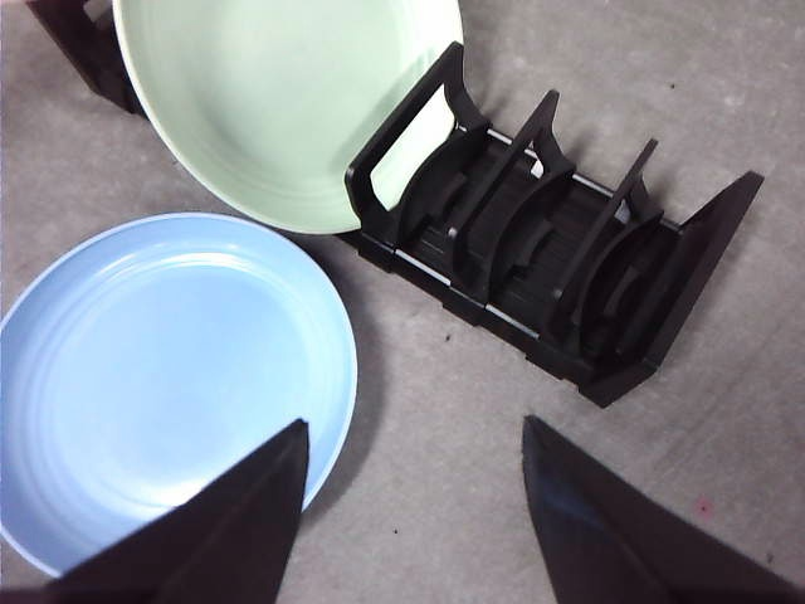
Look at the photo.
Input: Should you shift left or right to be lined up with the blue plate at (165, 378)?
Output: Left
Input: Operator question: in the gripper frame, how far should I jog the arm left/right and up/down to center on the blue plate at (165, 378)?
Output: Left: 13.8 centimetres, down: 8.3 centimetres
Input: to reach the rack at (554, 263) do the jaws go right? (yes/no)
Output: Yes
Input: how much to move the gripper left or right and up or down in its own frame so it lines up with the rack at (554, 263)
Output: Right: 8.4 centimetres, down: 3.0 centimetres
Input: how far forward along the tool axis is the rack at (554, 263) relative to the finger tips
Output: Approximately 21.8 centimetres
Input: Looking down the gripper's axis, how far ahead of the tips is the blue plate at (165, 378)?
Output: Approximately 17.6 centimetres
